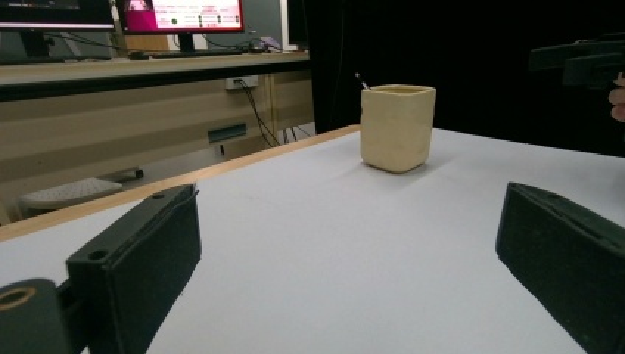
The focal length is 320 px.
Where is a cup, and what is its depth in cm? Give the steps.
Position in the image: (398, 105)
Edges: (361, 126), (431, 129)
Size in the image = √((431 - 361)² + (129 - 126)²) = 70 px
True size ≈ 9.3 cm
Depth = focal length · true size / size in the image = 320 · 9.3 / 70 = 42.5 cm
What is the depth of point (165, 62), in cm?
128.3
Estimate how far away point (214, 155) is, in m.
2.29
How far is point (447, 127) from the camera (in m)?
1.08
